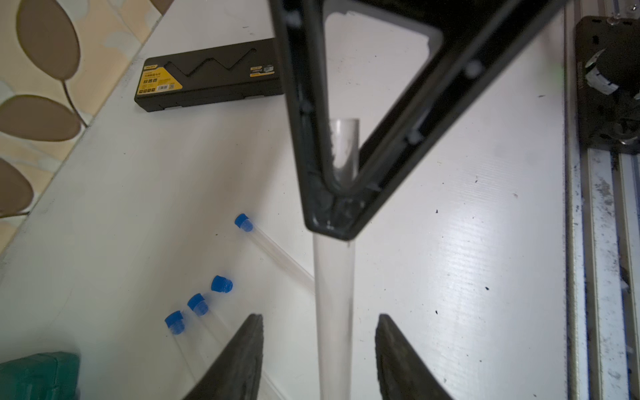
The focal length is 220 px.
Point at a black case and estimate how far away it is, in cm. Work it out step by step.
Position in the image: (230, 72)
Edge pixels: (202, 49), (209, 103)
Apparent size = √((209 − 202)² + (103 − 49)²) = 54 px
Real size ≈ 8.9 cm
Depth = focal length × real size ÷ apparent size = 220 × 8.9 ÷ 54 = 36.3 cm
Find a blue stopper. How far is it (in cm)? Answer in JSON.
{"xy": [221, 285], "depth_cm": 25.7}
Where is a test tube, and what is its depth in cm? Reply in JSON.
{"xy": [294, 270], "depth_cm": 26.3}
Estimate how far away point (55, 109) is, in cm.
36.8
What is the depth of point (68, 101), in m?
0.380
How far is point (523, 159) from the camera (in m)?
0.271
